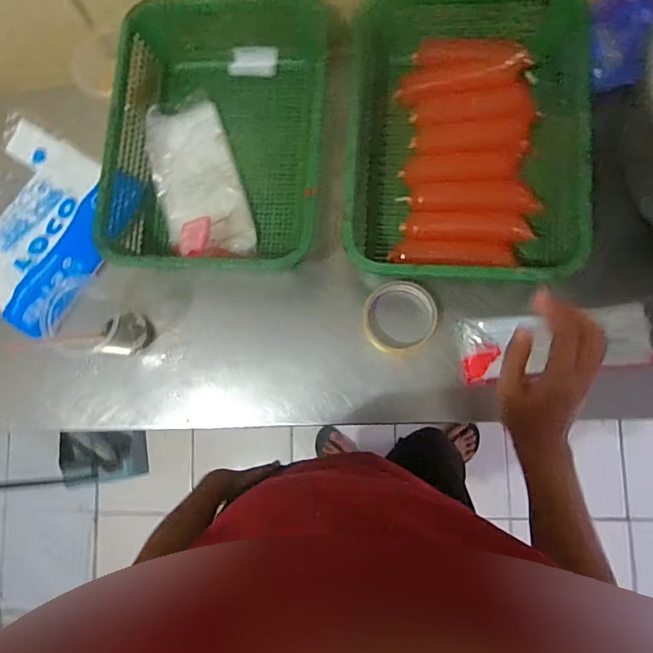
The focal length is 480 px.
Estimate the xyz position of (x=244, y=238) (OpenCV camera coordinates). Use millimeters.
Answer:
(-102, -108, 596)

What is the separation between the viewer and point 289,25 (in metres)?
0.654

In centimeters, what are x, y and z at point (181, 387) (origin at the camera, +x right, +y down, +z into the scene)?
(-19.0, 8.1, 61.0)

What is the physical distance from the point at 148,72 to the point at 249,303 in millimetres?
329

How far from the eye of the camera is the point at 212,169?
2.102 feet

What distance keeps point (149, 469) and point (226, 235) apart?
1.032 metres

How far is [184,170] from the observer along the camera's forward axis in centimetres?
64.2

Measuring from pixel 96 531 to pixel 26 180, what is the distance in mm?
1053

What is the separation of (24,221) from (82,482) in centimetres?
91.9

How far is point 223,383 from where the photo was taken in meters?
0.621

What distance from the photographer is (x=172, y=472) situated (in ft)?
4.599

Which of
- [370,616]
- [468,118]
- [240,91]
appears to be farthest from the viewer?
[240,91]

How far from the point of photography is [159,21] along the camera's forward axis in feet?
2.066

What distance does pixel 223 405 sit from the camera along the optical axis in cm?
61.4

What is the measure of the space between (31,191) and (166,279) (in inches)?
9.39

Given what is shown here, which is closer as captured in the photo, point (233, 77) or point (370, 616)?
point (370, 616)

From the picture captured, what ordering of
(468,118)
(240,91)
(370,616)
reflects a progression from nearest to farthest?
1. (370,616)
2. (468,118)
3. (240,91)

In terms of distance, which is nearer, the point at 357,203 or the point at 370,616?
the point at 370,616

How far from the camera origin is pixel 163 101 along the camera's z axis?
25.86 inches

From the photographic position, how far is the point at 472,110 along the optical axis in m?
0.607

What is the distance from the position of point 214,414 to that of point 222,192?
0.949 feet

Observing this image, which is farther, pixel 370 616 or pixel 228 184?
pixel 228 184

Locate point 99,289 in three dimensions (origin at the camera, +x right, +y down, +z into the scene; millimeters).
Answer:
(-301, -48, 622)
